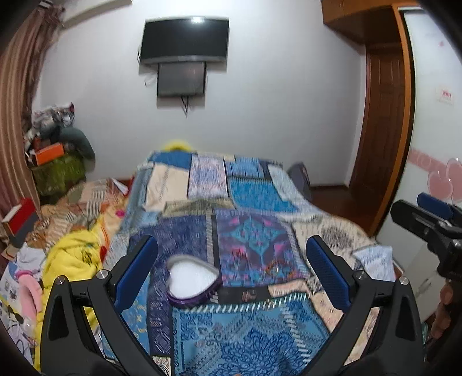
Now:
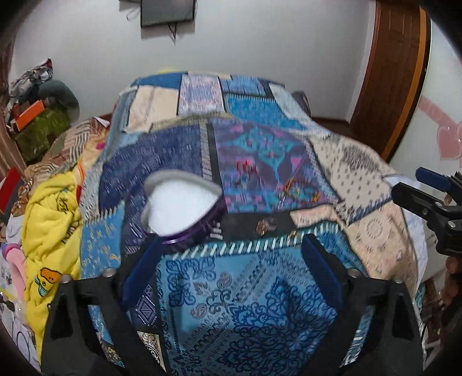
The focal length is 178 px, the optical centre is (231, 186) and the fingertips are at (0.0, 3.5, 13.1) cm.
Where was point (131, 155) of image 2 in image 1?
[152, 235]
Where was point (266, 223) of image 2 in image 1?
[248, 294]
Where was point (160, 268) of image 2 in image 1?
[175, 316]
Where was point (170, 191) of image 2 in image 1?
[184, 269]
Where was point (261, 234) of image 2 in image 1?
[245, 300]
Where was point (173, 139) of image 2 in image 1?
[185, 227]
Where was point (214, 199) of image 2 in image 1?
[214, 278]
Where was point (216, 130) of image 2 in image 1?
[218, 222]
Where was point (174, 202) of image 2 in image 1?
[187, 277]
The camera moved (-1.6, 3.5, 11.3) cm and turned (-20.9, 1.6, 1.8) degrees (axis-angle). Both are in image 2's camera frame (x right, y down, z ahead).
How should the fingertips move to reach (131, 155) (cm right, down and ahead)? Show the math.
Same point in image 1: (152, 235)
Lens distortion: too large to triangulate
Estimated depth: about 27.1 cm
Right of the camera: about -17.6 cm
Down from the camera: about -5.4 cm
Offset = (right, down, depth) - fingertips = (-17.6, -5.4, 27.1) - (0.0, 3.5, 13.1) = (-17.6, -8.9, 14.0) cm
Between the fingers? no
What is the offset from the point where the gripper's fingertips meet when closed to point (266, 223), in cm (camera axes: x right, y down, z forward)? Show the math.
Same point in image 1: (248, 294)
Lens distortion: too large to triangulate
Estimated depth: about 21.6 cm
Right of the camera = (x - centre x) * depth / focal length = (266 - 231) * 21.6 / 178 = 4.2 cm
Down from the camera = (y - centre y) * depth / focal length = (223 - 186) * 21.6 / 178 = 4.5 cm
Offset = (right, down, depth) - fingertips = (4.2, 4.5, 21.6) - (0.0, 3.5, 13.1) = (4.2, 1.0, 8.5) cm
Between the fingers? no
